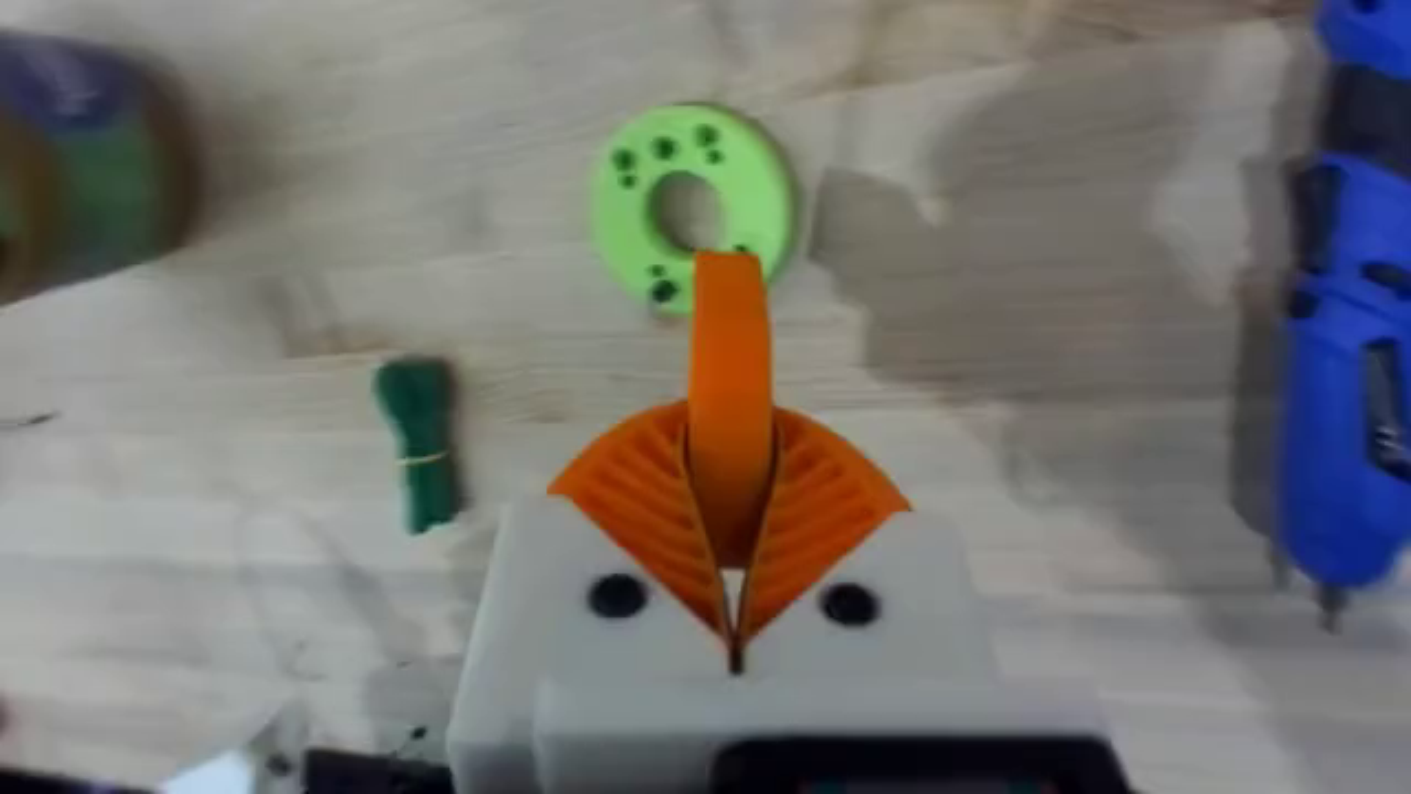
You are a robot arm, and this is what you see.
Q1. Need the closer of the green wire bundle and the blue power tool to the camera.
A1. I'd say the blue power tool.

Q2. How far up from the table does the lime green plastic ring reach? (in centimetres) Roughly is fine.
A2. Its top is 2 centimeters up.

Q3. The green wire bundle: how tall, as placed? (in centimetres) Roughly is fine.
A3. It's 3 centimeters tall.

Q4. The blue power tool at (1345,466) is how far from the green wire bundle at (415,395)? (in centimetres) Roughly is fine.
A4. I'd say 40 centimeters.

